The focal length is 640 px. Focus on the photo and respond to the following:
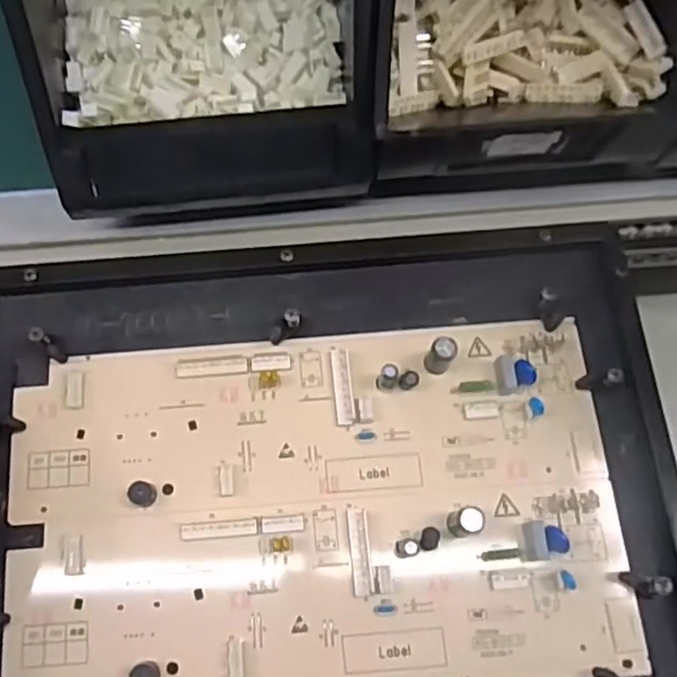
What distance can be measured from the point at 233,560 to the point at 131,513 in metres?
0.055

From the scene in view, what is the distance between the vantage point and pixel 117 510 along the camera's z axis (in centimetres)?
29.9

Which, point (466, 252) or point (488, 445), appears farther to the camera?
point (466, 252)

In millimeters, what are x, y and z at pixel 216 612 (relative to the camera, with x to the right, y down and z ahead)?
(-58, 129, 285)

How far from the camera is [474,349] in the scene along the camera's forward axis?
1.124 feet

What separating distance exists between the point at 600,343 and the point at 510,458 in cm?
7.7

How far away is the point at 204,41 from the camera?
335 millimetres

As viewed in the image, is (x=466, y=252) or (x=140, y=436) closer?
(x=140, y=436)

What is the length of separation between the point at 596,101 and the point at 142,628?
0.339 metres

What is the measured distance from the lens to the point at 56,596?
28.2 cm

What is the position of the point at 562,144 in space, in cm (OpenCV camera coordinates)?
(10.7, -9.1, 33.5)

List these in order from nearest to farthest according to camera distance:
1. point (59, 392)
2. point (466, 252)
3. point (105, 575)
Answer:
point (105, 575)
point (59, 392)
point (466, 252)

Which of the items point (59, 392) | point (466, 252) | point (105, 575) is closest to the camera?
point (105, 575)

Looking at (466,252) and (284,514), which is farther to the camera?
(466,252)

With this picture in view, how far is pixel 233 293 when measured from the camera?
0.347m

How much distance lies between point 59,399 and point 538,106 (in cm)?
29.0

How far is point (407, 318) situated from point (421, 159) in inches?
3.10

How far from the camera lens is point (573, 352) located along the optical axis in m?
0.343

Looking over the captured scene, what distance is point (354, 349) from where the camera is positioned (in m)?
0.340

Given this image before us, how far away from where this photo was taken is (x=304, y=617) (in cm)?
28.6

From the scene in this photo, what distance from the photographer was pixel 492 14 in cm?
36.1

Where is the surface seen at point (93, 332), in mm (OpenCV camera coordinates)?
(-130, -2, 333)
